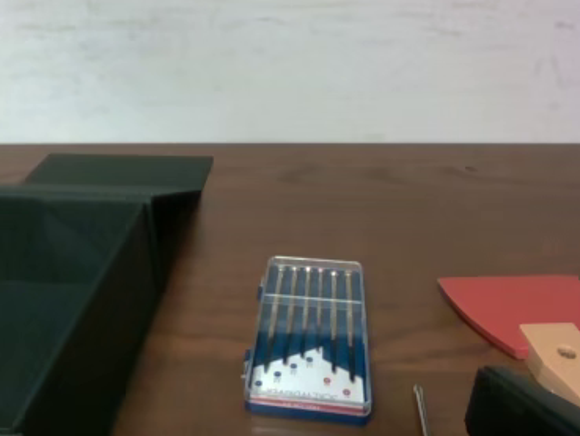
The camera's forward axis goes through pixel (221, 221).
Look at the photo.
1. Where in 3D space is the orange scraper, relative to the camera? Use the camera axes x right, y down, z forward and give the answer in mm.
[201, 59, 328]
